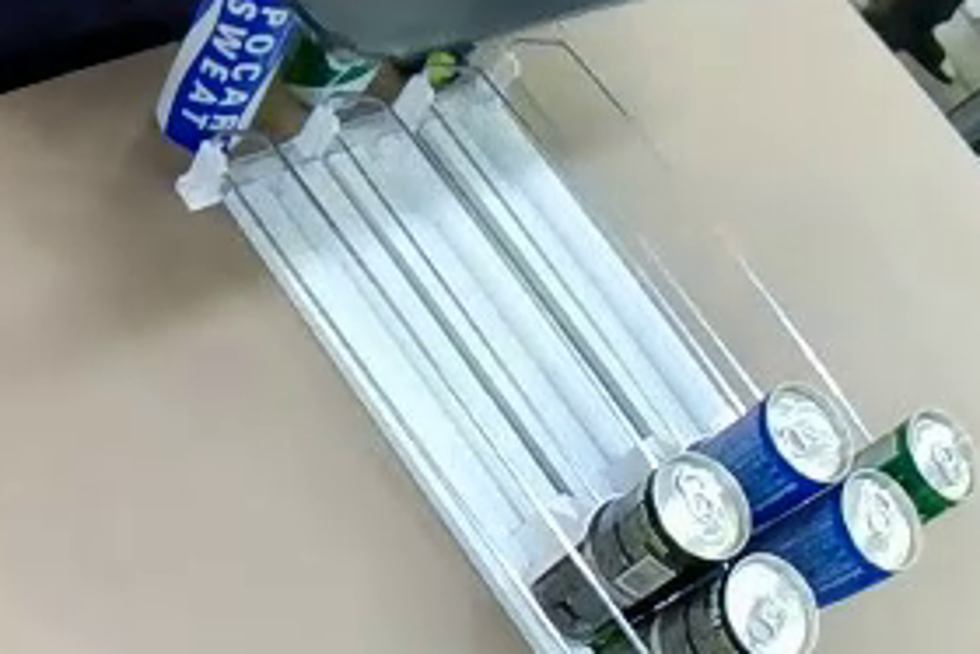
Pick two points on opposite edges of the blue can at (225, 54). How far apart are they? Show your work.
True size ~ 4.7 cm
Endpoints: (187, 39), (271, 74)
Apparent size = sqrt((271 - 187)**2 + (74 - 39)**2) = 91 px
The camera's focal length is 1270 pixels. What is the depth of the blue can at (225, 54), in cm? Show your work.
Depth = focal length * true size / apparent size = 1270 * 4.7 / 91 = 65.6 cm
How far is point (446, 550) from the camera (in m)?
0.634
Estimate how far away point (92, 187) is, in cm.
63.7
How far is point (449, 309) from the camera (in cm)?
69.2
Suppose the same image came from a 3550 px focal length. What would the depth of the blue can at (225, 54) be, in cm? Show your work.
Depth = focal length * true size / apparent size = 3550 * 4.7 / 91 = 183.4 cm
